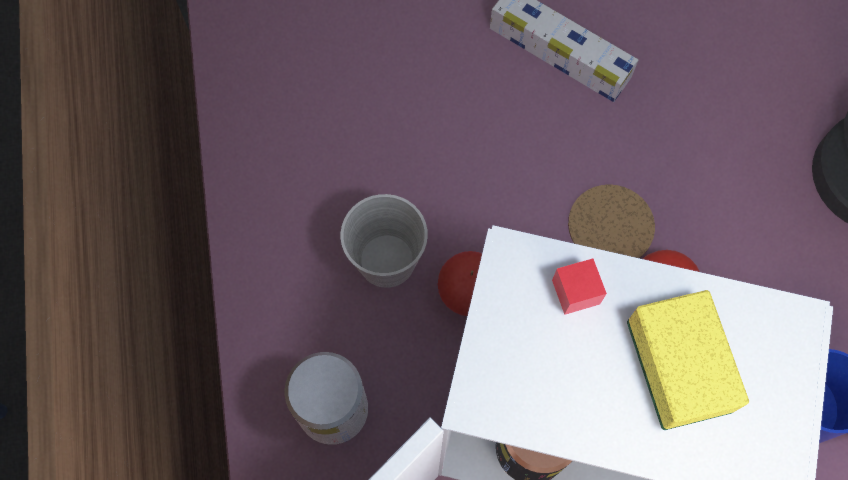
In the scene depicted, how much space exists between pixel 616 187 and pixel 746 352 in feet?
1.315

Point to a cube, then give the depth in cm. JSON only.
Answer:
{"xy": [579, 286], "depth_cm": 71.7}

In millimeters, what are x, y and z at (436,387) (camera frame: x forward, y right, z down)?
(1029, 13, 156)

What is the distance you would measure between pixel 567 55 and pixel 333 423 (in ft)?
1.660

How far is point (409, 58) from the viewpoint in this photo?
1.164m

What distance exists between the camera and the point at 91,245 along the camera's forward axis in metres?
0.896

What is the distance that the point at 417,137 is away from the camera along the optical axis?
44.42 inches

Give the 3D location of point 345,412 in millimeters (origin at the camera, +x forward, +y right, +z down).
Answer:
(910, -74, 162)

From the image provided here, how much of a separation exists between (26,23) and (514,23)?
539 millimetres

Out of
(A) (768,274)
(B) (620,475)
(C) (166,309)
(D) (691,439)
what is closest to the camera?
(D) (691,439)

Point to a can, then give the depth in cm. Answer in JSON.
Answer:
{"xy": [327, 397], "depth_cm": 91.5}

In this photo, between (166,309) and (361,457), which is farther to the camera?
(166,309)

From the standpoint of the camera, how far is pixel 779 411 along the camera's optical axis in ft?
2.344

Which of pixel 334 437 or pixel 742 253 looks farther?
pixel 742 253

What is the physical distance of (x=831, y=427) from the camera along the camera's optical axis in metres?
1.011

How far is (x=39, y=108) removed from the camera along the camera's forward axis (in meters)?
0.820

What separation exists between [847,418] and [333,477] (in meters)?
0.526

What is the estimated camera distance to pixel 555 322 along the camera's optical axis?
0.737 meters

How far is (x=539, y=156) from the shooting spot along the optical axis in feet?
3.675
